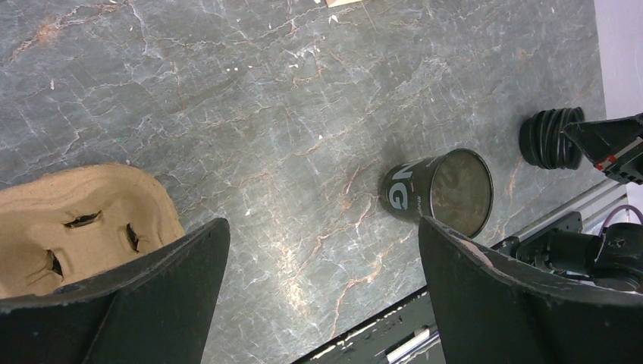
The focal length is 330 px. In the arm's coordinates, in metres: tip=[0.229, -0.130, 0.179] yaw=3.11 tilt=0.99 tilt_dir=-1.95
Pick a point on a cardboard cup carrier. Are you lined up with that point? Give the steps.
Cardboard cup carrier: at (76, 220)
Spot straight below the gripper: (238, 206)
Gap right in the image ≈ -0.114 m
Gap up in the image ≈ -0.003 m
Image right, in the arm's axes = (cos(yaw), sin(yaw)) = (cos(3.11), sin(3.11)) = (-1.000, 0.032)
Image up, in the arm's axes = (-sin(yaw), cos(yaw)) = (-0.032, -1.000)
Move = gap right × image right + gap up × image up = -0.114 × (-1.000, 0.032) + (-0.003) × (-0.032, -1.000) = (0.114, -0.001) m
New position = tip + move = (0.229, -0.130) + (0.114, -0.001) = (0.343, -0.131) m
Length of the move = √(0.114² + (-0.001)²) = 0.114 m
Lined up (within 0.02 m)? 0.114 ≥ 0.02, so no
